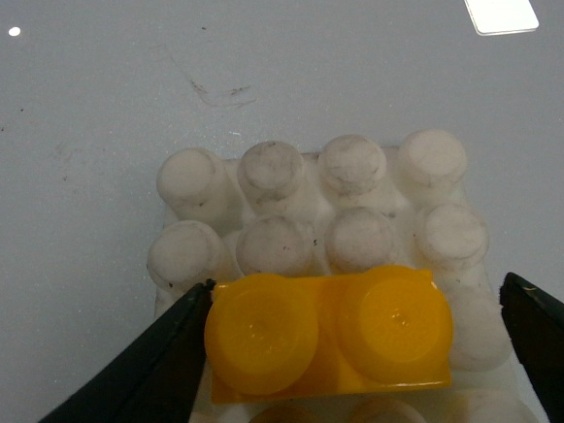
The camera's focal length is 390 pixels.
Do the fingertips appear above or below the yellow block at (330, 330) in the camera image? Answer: Above.
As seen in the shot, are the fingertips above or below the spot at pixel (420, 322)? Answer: Above.
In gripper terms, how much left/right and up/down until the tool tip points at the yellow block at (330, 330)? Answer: 4 mm left and 4 mm down.
